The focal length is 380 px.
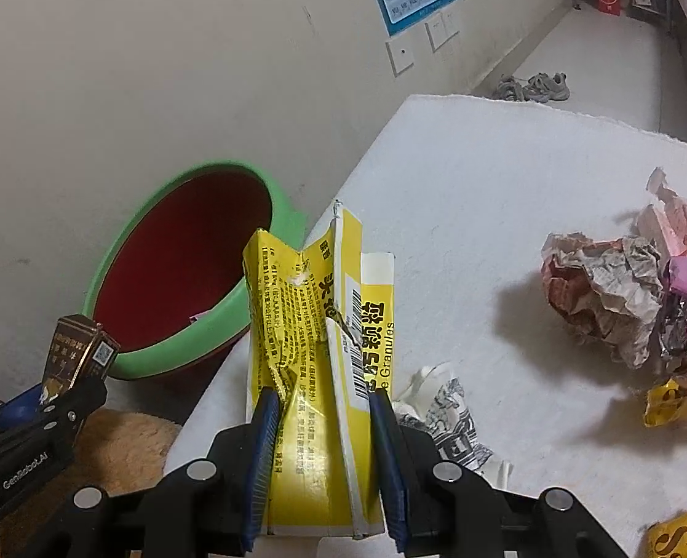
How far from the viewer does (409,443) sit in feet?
0.293

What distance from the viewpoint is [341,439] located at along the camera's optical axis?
0.100m

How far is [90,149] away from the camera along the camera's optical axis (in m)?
0.392

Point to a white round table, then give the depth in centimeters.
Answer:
[506, 213], 26.4 centimeters

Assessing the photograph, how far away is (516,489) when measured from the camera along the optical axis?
0.160 m

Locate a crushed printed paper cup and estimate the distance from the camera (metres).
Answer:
[451,422], 0.169 metres

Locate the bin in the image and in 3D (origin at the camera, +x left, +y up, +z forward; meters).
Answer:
(192, 275), at (0.195, 0.007, 0.462)

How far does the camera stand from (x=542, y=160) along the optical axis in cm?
28.3

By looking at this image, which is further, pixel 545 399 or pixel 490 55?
pixel 490 55

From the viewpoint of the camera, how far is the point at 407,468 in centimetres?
8.0

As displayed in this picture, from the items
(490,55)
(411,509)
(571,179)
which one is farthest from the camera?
(490,55)

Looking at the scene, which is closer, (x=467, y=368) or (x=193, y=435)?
(x=467, y=368)

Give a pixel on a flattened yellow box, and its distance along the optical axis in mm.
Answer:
(315, 361), 119 mm

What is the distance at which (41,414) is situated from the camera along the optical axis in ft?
0.422

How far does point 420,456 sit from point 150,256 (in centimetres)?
42.1

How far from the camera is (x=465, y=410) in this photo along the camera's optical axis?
173mm

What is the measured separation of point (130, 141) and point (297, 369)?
471 millimetres

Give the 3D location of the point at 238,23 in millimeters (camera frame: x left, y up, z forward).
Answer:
(152, 394, 463)

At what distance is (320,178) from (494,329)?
1.891ft

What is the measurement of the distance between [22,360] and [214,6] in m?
0.595

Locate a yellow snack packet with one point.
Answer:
(681, 552)

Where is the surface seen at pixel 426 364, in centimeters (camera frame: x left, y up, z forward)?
(-5.0, -5.1, 21.9)
